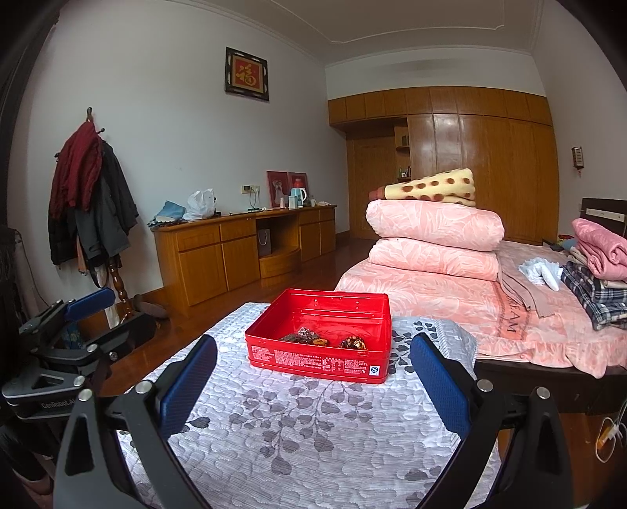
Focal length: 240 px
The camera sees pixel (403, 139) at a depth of 10.3 feet.
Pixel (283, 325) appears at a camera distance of 1.8 feet.
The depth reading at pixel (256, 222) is 7.0 feet.
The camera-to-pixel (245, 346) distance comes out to 1.5 feet.
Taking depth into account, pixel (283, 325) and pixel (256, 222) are 5.7 feet apart.
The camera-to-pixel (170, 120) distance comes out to 5.1 feet.
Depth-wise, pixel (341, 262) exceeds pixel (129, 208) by 4.6 feet.
